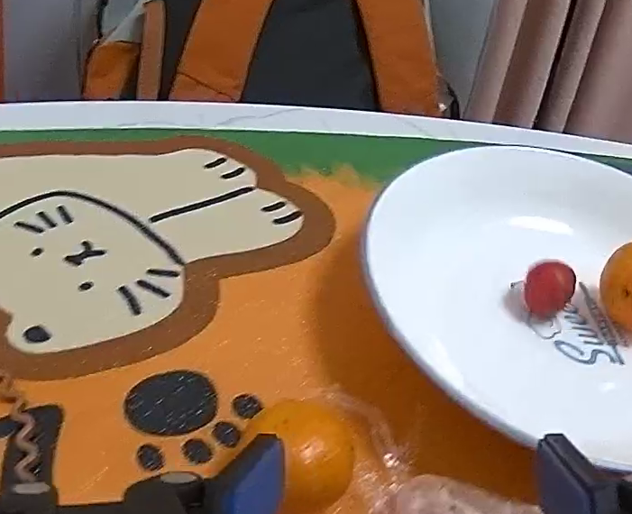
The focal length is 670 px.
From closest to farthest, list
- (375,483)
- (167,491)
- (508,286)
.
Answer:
(167,491) < (375,483) < (508,286)

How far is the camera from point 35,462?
0.227 meters

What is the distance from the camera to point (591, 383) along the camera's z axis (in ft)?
0.901

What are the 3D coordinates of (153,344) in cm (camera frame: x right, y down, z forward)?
(-7.0, 3.7, 27.9)

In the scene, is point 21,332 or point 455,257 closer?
point 21,332

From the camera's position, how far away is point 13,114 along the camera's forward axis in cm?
41.5

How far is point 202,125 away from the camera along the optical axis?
419mm

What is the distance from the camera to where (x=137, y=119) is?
42.1 centimetres

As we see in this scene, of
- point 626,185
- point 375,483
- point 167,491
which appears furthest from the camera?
point 626,185

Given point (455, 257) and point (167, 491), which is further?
point (455, 257)

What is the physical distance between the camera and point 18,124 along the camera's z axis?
404mm

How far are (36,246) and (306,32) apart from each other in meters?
0.405

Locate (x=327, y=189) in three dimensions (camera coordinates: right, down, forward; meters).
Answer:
(0.006, -0.038, 0.377)

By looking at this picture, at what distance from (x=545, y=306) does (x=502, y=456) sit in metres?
0.081

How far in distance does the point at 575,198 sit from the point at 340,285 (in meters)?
0.142

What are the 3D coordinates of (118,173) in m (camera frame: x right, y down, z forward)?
(-0.114, -0.048, 0.372)

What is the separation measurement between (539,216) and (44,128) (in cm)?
30.7

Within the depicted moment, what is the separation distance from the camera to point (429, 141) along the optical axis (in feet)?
1.425

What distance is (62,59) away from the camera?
0.979m

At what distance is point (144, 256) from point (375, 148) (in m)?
0.169

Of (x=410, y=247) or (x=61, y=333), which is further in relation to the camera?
(x=410, y=247)

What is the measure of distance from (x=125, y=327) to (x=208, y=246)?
2.56 inches

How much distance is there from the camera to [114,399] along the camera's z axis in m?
0.256
